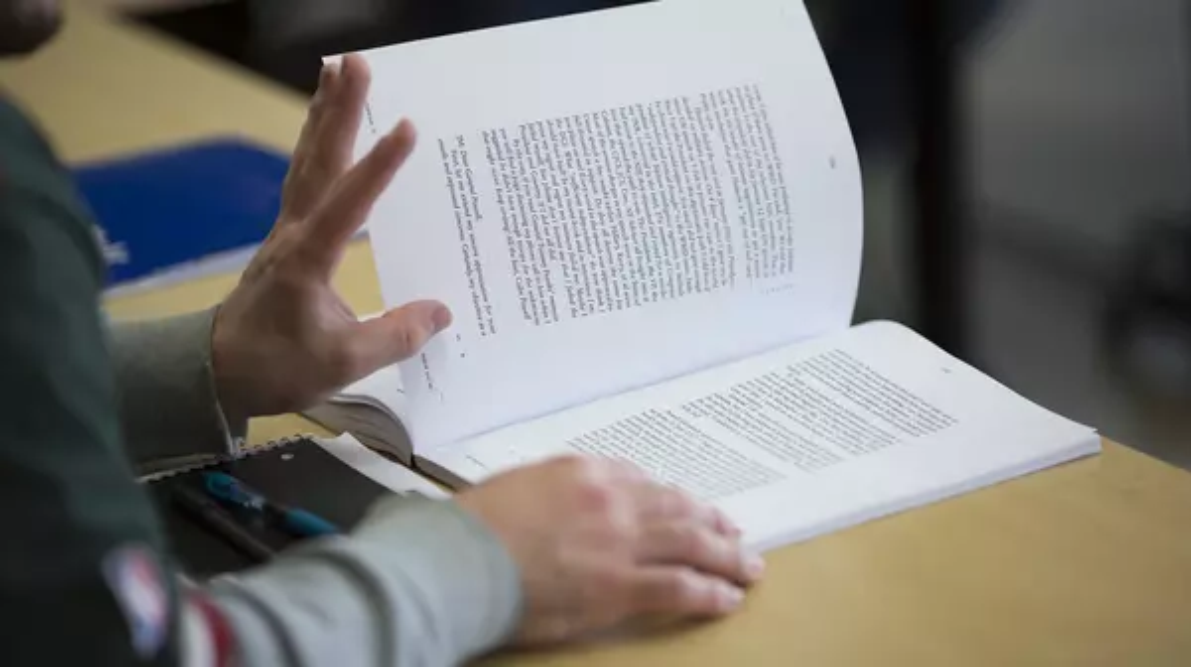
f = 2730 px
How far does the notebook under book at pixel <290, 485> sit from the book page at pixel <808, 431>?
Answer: 0.8 ft
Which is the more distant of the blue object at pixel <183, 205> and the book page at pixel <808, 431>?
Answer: the blue object
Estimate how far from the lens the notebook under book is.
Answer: 4.3 ft
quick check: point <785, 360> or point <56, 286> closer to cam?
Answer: point <56, 286>
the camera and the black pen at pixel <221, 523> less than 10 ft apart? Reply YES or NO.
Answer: YES
